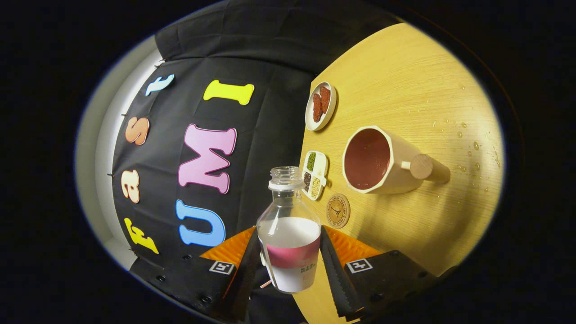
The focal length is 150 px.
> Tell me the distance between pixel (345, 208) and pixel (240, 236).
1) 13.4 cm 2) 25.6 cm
2)
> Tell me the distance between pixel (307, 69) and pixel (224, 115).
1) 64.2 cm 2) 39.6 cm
1)
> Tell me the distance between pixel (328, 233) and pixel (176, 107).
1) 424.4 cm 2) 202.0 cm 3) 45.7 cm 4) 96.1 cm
4)
